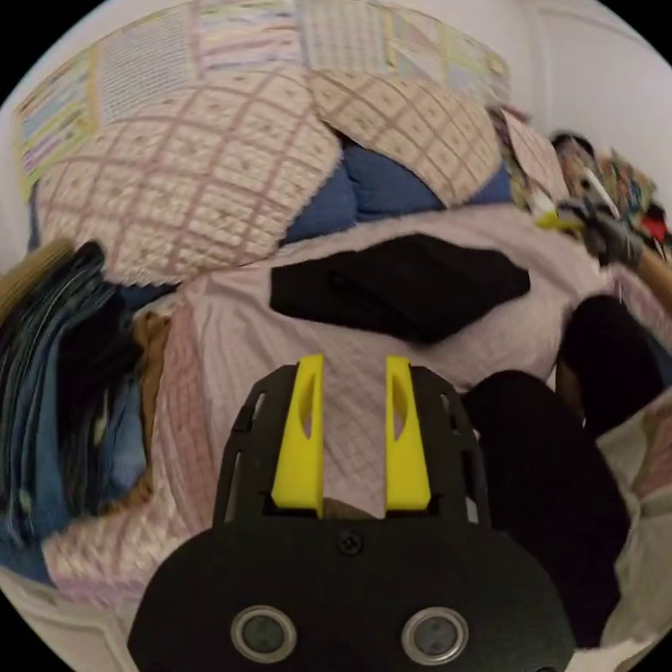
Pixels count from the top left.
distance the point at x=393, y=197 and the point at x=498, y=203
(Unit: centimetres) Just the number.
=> 117.3
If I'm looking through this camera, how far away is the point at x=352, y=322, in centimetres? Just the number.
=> 64.4
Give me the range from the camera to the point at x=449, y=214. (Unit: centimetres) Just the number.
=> 133.4
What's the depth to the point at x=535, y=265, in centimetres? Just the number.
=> 86.8
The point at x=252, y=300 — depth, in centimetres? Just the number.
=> 77.2
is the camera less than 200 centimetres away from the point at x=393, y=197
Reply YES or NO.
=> YES
